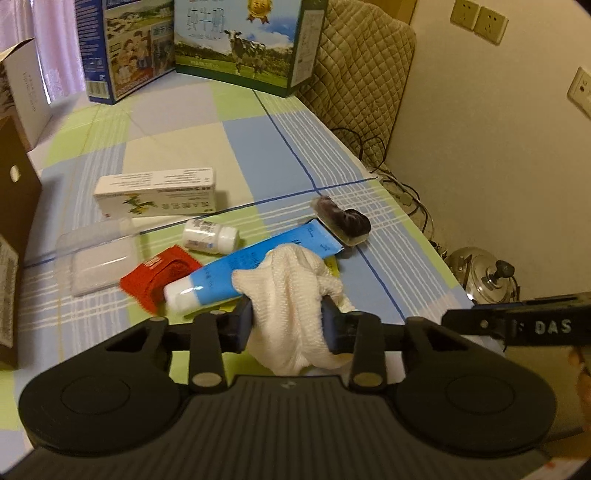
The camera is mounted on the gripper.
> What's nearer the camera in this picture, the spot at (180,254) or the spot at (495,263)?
The spot at (180,254).
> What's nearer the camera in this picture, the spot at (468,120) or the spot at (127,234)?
The spot at (127,234).
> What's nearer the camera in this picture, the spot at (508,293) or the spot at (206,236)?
The spot at (206,236).
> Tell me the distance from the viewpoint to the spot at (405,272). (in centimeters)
25.7 cm.
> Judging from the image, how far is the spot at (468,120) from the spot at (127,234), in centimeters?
78.4 cm.
